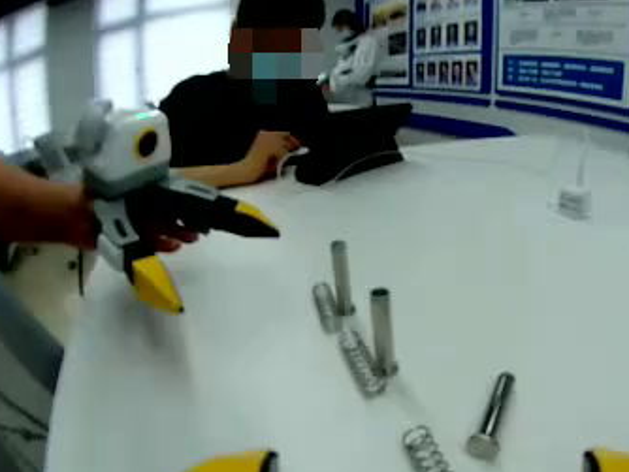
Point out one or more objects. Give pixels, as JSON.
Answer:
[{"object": "seated person", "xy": [266, 87]}]

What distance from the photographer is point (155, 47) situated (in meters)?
3.837

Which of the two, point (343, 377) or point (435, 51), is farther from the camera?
point (435, 51)

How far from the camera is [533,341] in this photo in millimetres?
232

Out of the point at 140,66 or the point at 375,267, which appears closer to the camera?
the point at 375,267

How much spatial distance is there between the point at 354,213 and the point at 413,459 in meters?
0.373

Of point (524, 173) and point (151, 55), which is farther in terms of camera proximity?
point (151, 55)

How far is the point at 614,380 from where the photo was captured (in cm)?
17.8

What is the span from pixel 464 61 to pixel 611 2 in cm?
139.6

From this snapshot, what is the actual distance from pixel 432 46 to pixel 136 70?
3127 millimetres

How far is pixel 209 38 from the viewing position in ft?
13.103

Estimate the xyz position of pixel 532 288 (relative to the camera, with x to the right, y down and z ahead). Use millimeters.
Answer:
(178, 43, 291)

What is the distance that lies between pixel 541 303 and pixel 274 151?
55.0 cm

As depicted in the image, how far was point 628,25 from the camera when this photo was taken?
1417 millimetres

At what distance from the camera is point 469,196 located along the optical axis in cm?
53.2

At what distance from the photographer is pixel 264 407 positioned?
22.1 cm

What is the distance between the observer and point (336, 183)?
66.2cm

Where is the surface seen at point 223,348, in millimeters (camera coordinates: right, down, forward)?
(-70, 80, 280)
